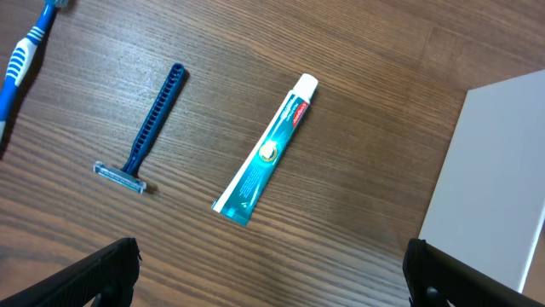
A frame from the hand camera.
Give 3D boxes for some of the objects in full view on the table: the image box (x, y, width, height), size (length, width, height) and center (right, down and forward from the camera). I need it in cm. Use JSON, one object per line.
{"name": "blue razor", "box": [94, 63, 91, 131], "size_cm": [10.9, 4.3, 2.0], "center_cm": [-10.2, -2.5, 23.3]}
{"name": "toothpaste tube", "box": [212, 73, 106, 153], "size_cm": [14.2, 3.2, 2.2], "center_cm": [-0.3, -0.5, 24.4]}

